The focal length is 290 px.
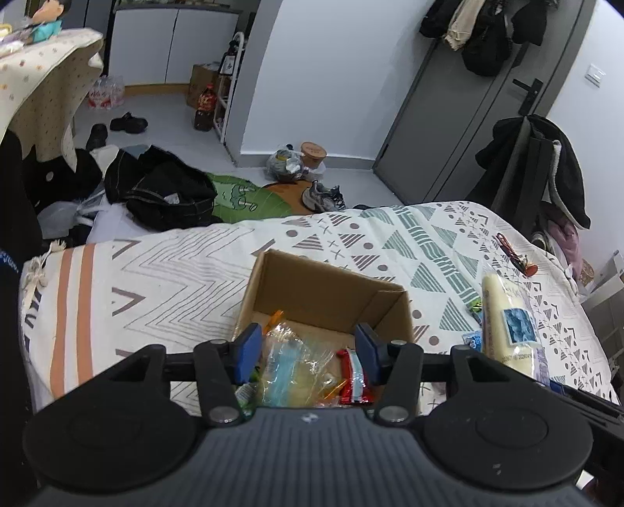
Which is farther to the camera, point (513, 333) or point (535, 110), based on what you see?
point (535, 110)

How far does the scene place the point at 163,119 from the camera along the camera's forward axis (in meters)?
1.52

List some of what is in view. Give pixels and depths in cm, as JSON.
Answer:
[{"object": "patterned bedspread", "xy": [156, 273], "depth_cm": 31.5}]

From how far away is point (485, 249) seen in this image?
61.2 centimetres

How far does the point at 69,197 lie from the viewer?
77.5 cm

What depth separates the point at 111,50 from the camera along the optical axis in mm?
1333

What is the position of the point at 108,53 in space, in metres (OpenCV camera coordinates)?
(-1.677, -1.728, 1.497)

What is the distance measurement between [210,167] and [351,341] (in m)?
1.24

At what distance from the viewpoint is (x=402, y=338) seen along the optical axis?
10.39 inches

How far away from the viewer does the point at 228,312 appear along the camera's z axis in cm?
31.8

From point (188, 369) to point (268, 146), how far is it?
56.95 inches

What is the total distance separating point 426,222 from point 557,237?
628 millimetres

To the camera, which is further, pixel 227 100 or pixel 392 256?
pixel 227 100

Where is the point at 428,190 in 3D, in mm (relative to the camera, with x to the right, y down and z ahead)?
(678, -399, 1523)

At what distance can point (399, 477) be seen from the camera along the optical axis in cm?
4.0

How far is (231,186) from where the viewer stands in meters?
1.24

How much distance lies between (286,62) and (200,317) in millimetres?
1208

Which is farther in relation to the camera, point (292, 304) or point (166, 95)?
point (166, 95)
